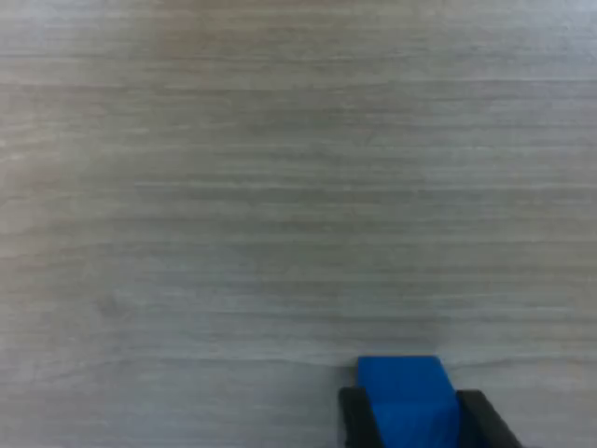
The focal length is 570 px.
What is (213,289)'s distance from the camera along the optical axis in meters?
0.17

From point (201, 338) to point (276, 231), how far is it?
42 mm

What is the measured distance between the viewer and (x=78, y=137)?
0.16 m

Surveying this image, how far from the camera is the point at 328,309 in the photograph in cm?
17.3

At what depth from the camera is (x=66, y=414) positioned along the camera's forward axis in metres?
0.18

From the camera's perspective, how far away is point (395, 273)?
0.17 metres

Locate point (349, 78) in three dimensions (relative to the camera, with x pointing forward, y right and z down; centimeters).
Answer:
(15.5, 1.4, -4.0)

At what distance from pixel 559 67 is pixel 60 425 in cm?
18.3

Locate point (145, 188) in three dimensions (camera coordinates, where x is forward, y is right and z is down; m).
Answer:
(0.163, -0.043, -0.011)

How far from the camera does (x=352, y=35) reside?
15.2 cm

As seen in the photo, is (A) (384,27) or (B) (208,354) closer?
(A) (384,27)

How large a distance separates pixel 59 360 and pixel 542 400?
15.1 centimetres

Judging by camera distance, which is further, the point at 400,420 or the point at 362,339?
the point at 362,339

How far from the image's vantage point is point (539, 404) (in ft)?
0.59

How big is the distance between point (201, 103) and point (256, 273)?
52mm

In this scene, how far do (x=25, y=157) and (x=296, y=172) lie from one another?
7.6 cm

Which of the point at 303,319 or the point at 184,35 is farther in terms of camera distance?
the point at 303,319

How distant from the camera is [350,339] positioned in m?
0.18

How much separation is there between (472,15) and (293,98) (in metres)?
0.05

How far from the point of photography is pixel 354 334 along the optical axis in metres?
0.18

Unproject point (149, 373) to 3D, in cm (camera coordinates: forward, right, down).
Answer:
(17.9, -4.6, 4.6)
